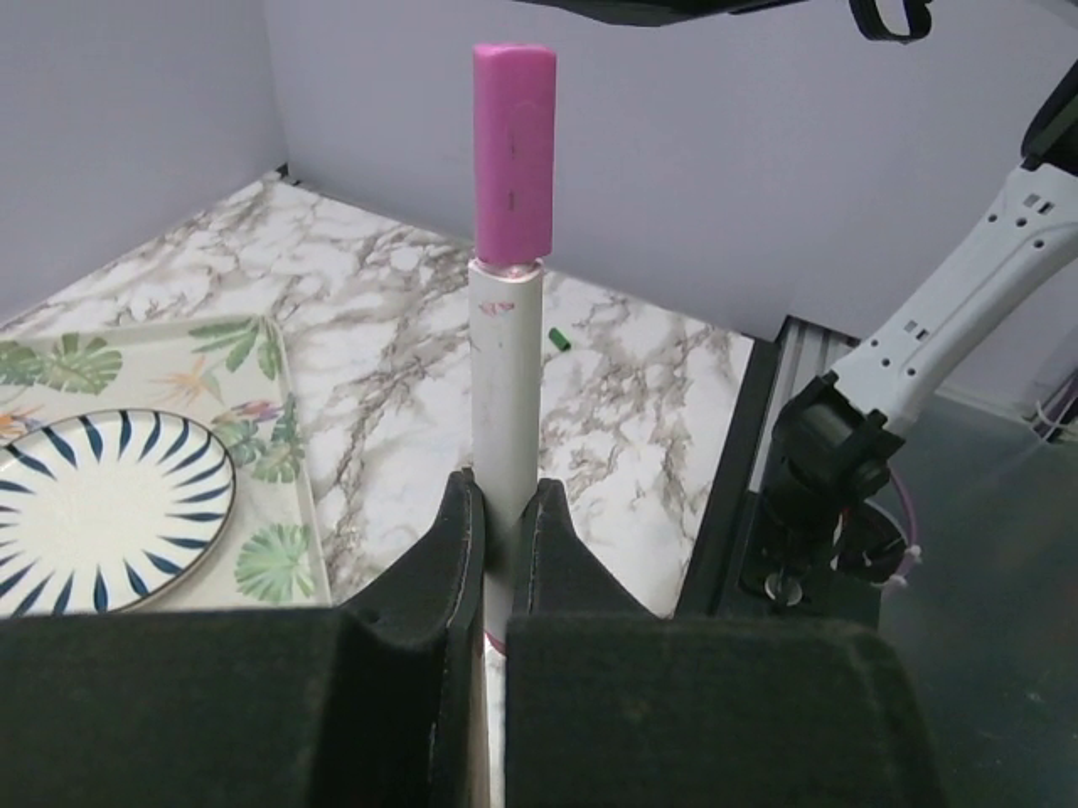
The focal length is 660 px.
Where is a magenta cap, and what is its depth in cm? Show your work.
Location: (514, 74)
Endpoints: (514, 46), (514, 263)
Size in the image = 263 − 46 = 217 px
Real size ≈ 3.0 cm
Distance = focal length × real size ÷ size in the image = 660 × 3.0 ÷ 217 = 9.1 cm
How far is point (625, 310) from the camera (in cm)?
79.8
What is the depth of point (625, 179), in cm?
78.2
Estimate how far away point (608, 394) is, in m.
0.689
